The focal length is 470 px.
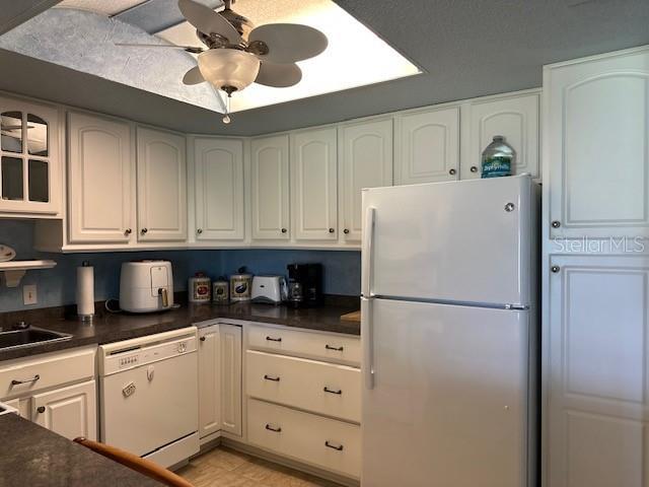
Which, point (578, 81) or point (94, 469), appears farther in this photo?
point (578, 81)

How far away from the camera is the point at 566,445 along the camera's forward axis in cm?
190

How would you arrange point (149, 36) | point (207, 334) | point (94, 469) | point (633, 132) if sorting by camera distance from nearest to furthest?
point (94, 469) → point (633, 132) → point (149, 36) → point (207, 334)

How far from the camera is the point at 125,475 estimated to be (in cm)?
89

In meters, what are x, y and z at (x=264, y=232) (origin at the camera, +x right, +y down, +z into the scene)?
(-0.41, -0.07, 3.22)

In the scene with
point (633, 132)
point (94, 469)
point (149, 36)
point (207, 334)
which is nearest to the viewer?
point (94, 469)

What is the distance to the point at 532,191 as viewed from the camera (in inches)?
74.8

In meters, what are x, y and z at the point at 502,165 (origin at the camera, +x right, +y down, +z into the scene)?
(0.85, -0.37, 2.23)

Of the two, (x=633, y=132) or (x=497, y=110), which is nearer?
(x=633, y=132)

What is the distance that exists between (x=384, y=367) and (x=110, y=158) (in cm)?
190

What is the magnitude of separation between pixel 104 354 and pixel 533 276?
1.99m

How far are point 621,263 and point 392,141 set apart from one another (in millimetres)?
1308

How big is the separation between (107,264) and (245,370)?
44.2 inches

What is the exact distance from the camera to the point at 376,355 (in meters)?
2.18

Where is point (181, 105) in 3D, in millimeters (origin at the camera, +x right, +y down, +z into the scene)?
(-764, -737, 2494)

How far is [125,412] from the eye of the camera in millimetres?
2363

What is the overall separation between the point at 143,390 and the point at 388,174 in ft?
5.79

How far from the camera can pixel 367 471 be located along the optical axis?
2.23m

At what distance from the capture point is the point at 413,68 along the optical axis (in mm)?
2086

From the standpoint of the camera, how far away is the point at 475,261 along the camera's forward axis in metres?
1.92

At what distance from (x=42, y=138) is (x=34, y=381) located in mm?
1197

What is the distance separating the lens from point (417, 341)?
2059mm

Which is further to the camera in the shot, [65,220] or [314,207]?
[314,207]
